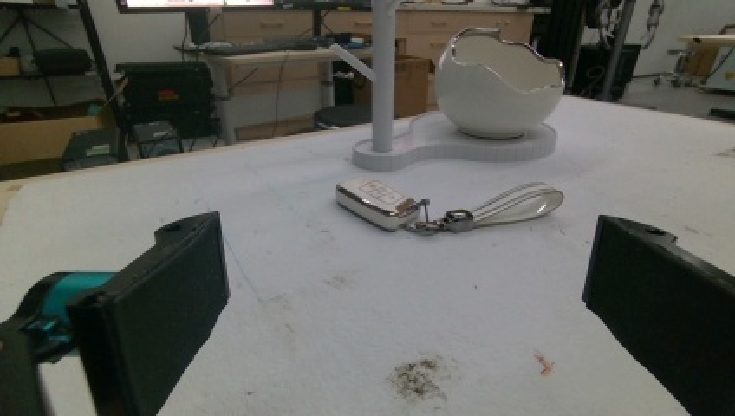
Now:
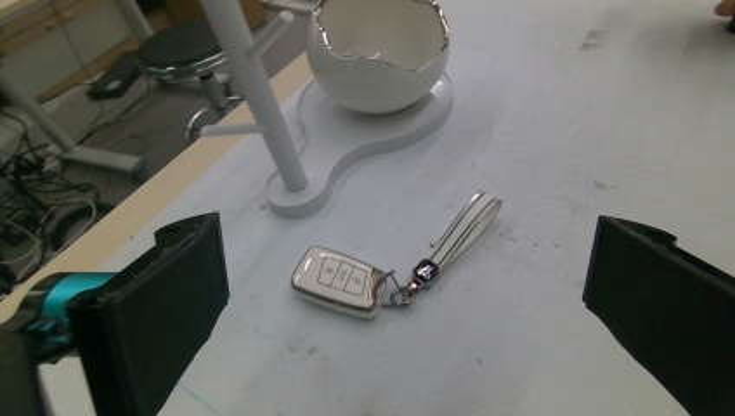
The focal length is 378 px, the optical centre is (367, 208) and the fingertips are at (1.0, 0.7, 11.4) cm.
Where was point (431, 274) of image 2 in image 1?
[463, 219]
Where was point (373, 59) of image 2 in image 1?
[488, 70]
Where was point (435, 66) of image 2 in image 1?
[542, 102]
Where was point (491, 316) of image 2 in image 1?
[508, 265]
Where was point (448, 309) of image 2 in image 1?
[466, 249]
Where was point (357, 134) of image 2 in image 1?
[452, 140]
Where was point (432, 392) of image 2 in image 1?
[414, 288]
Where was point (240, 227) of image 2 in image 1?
[321, 163]
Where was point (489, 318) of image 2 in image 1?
[506, 266]
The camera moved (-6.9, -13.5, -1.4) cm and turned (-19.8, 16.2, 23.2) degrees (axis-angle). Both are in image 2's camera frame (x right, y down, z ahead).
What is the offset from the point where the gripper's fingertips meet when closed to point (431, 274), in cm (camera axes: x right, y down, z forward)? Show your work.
Same point in image 1: (463, 219)
Lens distortion: small
Corrected for the turn = (463, 219) rotated by (19.8, -16.2, -23.2) degrees = (328, 70)
Parallax in y = 70 - 274 = -204 px
Pixels from centre = 70 - 208 = -138 px
Depth = (focal length * move down - pixels from centre * move ahead) / parallax = (378 * (-13.5) - (-138) * (-1.4)) / (-204) = (-5103 - 193.2) / (-204) = -5296.2 / (-204) = 26.0 cm
Right of the camera = (x - centre x) * depth / focal length = (431 - 367) * 26.0 / 378 = 4.4 cm
Down from the camera = (y - centre y) * depth / focal length = (274 - 208) * 26.0 / 378 = 4.5 cm
From the fingertips = (right, down, depth) - fingertips = (4.4, 4.5, 26.0) - (1.0, 0.7, 11.4) = (3.4, 3.8, 14.6) cm
Between the fingers? no
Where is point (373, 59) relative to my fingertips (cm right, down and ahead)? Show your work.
Same point in image 1: (488, 70)
Lens distortion: small
Corrected for the turn = (488, 70) rotated by (19.8, -16.2, -23.2) degrees = (288, -121)
Parallax in y = -121 - 59 = -180 px
Pixels from centre = -121 - 208 = -329 px
Depth = (focal length * move down - pixels from centre * move ahead) / parallax = (378 * (-13.5) - (-329) * (-1.4)) / (-180) = (-5103 - 460.6) / (-180) = -5563.6 / (-180) = 30.9 cm
Right of the camera = (x - centre x) * depth / focal length = (373 - 367) * 30.9 / 378 = 0.5 cm
Down from the camera = (y - centre y) * depth / focal length = (59 - 208) * 30.9 / 378 = -12.2 cm
From the fingertips = (right, down, depth) - fingertips = (0.5, -12.2, 30.9) - (1.0, 0.7, 11.4) = (-0.5, -12.9, 19.5) cm
Between the fingers? no
